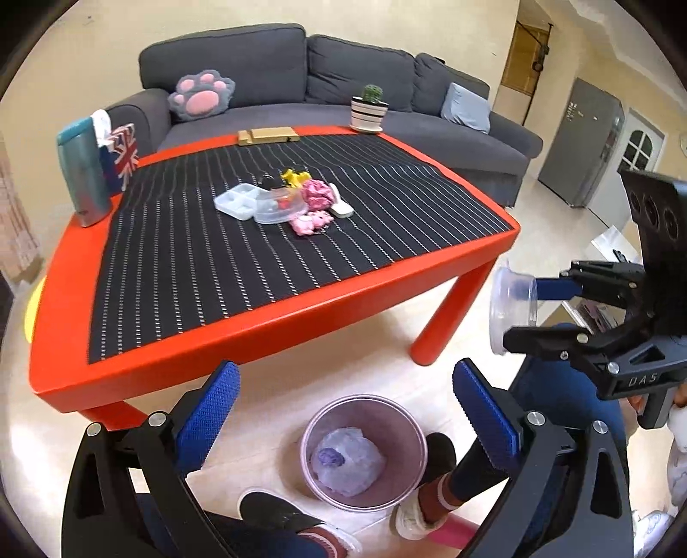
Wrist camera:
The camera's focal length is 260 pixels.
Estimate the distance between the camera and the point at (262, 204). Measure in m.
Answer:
About 0.267m from the camera.
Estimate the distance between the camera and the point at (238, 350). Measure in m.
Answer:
About 0.194m from the camera.
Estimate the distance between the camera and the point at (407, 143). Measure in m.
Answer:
About 0.901m from the camera.
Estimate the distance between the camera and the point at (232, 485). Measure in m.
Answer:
About 0.432m from the camera.
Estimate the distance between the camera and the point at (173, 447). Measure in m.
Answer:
About 0.056m from the camera.
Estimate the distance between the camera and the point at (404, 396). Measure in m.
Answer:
About 0.643m from the camera.
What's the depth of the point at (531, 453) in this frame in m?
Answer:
The depth is 0.049m.
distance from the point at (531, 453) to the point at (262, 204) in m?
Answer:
That's roughly 0.295m.
